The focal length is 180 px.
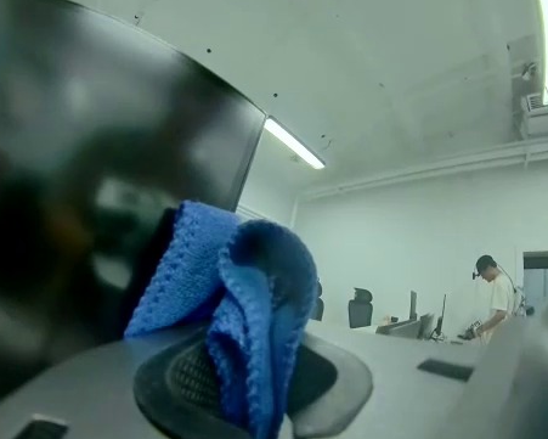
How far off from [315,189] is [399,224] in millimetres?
1754

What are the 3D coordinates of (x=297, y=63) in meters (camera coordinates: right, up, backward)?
(0.335, 1.888, -1.872)

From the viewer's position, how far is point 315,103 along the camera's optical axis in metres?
2.38

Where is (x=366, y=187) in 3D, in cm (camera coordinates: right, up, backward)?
(161.9, 55.2, -308.4)

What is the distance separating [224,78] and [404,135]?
276.7 cm

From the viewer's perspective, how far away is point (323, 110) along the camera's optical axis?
244.6 centimetres

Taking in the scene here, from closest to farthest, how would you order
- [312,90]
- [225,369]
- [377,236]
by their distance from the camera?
1. [225,369]
2. [312,90]
3. [377,236]

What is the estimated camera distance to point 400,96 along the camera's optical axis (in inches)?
75.50

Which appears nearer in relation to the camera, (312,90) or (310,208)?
(312,90)

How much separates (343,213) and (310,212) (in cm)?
72.7

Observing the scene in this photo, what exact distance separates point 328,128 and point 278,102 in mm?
875

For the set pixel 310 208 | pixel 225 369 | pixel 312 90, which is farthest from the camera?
pixel 310 208

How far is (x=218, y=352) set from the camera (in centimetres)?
5.9

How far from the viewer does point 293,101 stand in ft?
7.86

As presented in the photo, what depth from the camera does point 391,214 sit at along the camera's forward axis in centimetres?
270.9

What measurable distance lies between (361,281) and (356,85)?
9.033 ft

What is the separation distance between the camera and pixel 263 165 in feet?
12.20

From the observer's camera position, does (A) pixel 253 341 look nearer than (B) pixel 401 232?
Yes

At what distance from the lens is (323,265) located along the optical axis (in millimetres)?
3233

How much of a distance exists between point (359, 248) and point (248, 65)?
10.231 ft

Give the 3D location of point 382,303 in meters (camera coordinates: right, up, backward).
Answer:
(1.608, -1.199, -2.394)

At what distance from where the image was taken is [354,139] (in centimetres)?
283.0

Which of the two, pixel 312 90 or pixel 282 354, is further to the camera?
pixel 312 90
